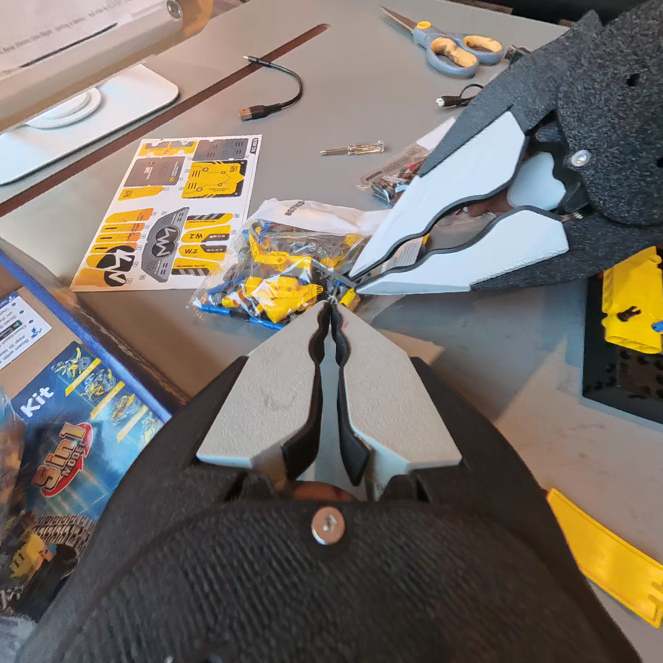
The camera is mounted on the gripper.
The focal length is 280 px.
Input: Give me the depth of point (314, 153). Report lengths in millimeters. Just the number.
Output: 272
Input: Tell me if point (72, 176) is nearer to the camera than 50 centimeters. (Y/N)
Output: Y
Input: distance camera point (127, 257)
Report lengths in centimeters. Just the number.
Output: 22.5
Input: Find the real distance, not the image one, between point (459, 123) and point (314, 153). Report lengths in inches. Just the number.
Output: 7.3
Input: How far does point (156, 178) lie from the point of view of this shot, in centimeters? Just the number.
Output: 26.6
